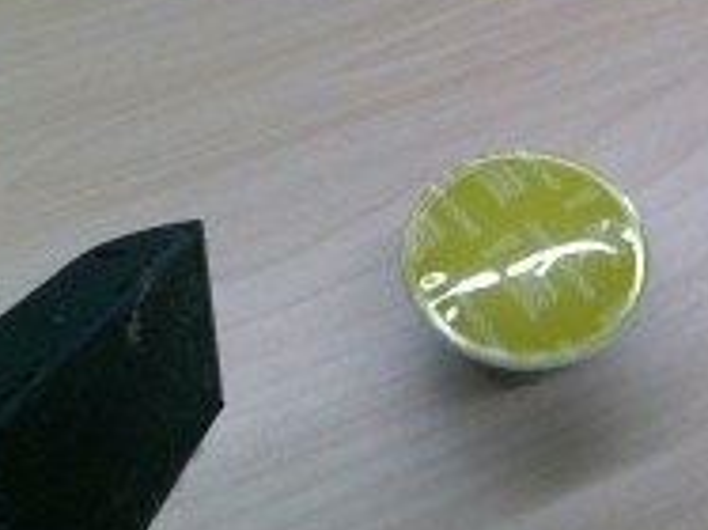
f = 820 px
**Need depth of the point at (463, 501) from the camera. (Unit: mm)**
182 mm

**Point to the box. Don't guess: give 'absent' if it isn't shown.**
absent

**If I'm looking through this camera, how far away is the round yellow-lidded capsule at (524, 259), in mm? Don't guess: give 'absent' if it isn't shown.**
161 mm

